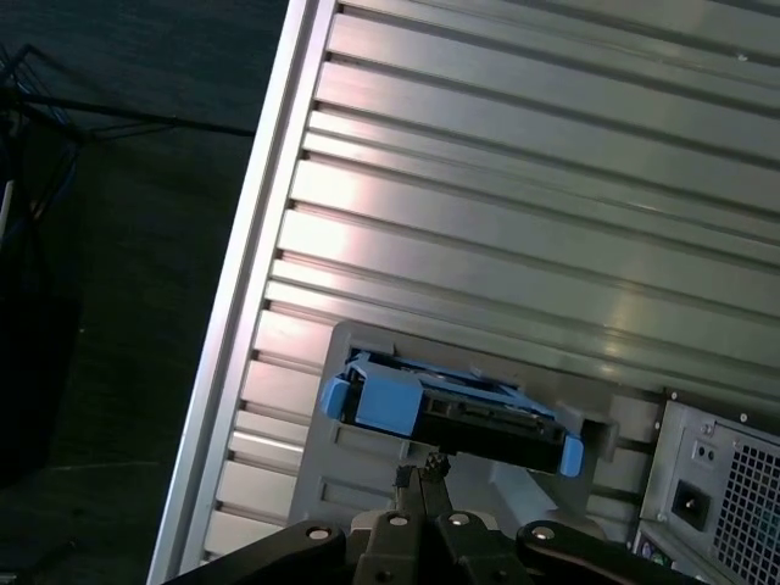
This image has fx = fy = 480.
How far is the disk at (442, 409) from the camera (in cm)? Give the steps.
Actual size: about 11.3 cm
Opposite edges: (328, 382), (584, 444)
Size in pixels = sqrt((584 - 328)^2 + (444 - 382)^2) = 263 px
Distance from the camera = focal length * actual size / size in pixels = 480 * 11.3 / 263 = 20.6 cm
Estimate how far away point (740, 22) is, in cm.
37.0
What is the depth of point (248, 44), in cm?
122.2
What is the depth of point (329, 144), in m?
0.373
